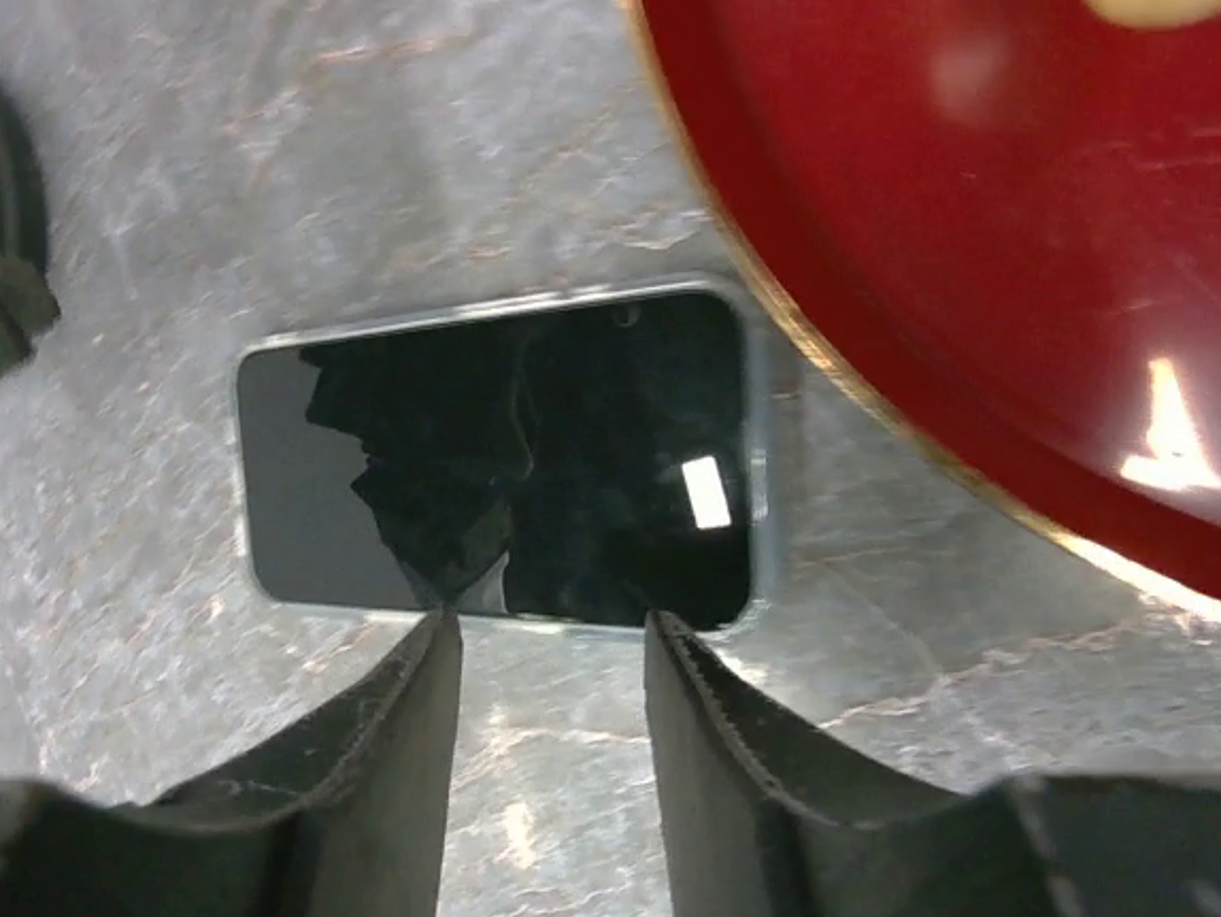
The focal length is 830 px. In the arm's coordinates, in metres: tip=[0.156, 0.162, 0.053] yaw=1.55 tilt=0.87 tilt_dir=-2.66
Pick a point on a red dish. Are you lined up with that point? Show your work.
Red dish: pixel (990, 192)
Where the gripper would land if lowered vertically: (632, 591)
Offset right in the image ≈ 0.064 m
Offset up in the image ≈ 0.075 m
Image right, in the arm's axes = (cos(yaw), sin(yaw)) = (cos(1.55), sin(1.55)) = (0.021, 1.000)
Image up, in the arm's axes = (-sin(yaw), cos(yaw)) = (-1.000, 0.021)
Move = offset right × image right + offset up × image up = 0.064 × (0.021, 1.000) + 0.075 × (-1.000, 0.021) = (-0.074, 0.066) m
Goal = tip + move = (0.156, 0.162) + (-0.074, 0.066) = (0.082, 0.228) m
Length of the move = √((-0.074)² + 0.066²) = 0.099 m
Lined up (within 0.02 m)? 0.099 ≥ 0.02, so no
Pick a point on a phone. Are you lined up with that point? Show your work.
Phone: pixel (537, 458)
Where the gripper would land if lowered vertically: (632, 591)
Offset right in the image ≈ -0.023 m
Offset up in the image ≈ 0.028 m
Image right, in the arm's axes = (cos(yaw), sin(yaw)) = (cos(1.55), sin(1.55)) = (0.021, 1.000)
Image up, in the arm's axes = (-sin(yaw), cos(yaw)) = (-1.000, 0.021)
Move = offset right × image right + offset up × image up = -0.023 × (0.021, 1.000) + 0.028 × (-1.000, 0.021) = (-0.028, -0.022) m
Goal = tip + move = (0.156, 0.162) + (-0.028, -0.022) = (0.128, 0.140) m
Length of the move = √((-0.028)² + (-0.022)²) = 0.036 m
Lined up (within 0.02 m)? 0.036 ≥ 0.02, so no
